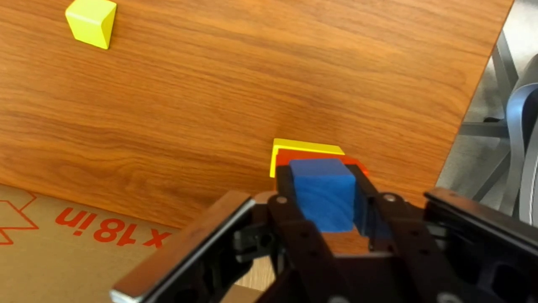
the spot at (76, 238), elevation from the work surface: 23 mm
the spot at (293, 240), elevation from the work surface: 202 mm
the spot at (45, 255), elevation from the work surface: 48 mm
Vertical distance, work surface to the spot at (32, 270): 64 mm
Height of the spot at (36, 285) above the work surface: 75 mm
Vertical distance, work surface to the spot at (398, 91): 0 mm
